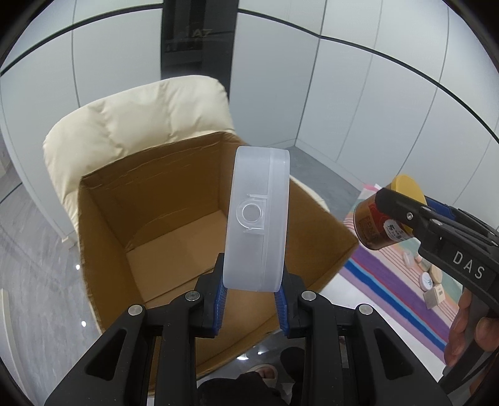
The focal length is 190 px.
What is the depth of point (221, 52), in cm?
69.6
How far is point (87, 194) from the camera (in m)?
0.221
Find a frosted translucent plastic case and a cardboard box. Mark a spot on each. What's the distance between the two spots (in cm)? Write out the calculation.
Frosted translucent plastic case: pixel (257, 221), depth ≈ 8.9 cm
Cardboard box: pixel (153, 213), depth ≈ 37.0 cm
Difference in the image plane ≈ 20.4 cm
Depth difference = 37.0 - 8.9 = 28.1 cm
Total distance = sqrt(difference in the image plane^2 + depth difference^2) = sqrt(20.4^2 + 28.1^2) = 34.7 cm
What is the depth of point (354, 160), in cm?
126.1
